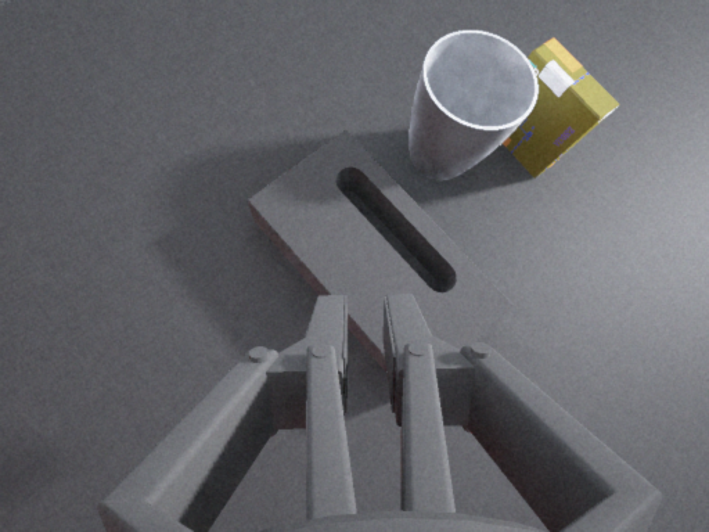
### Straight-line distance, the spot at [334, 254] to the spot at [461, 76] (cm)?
11.2

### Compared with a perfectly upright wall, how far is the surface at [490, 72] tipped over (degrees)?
4

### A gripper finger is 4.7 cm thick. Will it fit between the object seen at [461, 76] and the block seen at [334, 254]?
no

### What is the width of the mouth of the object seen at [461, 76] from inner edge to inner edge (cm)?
4.8

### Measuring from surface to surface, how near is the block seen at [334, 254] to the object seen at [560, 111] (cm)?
7.7

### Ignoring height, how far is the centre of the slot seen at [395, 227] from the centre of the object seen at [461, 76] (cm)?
6.4

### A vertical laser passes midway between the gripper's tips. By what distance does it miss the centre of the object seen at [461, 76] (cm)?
11.8

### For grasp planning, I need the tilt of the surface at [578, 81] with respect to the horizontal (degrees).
0

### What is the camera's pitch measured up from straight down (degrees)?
17

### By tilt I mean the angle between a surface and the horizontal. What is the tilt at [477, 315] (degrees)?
0

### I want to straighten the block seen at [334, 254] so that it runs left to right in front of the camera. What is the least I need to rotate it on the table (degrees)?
48

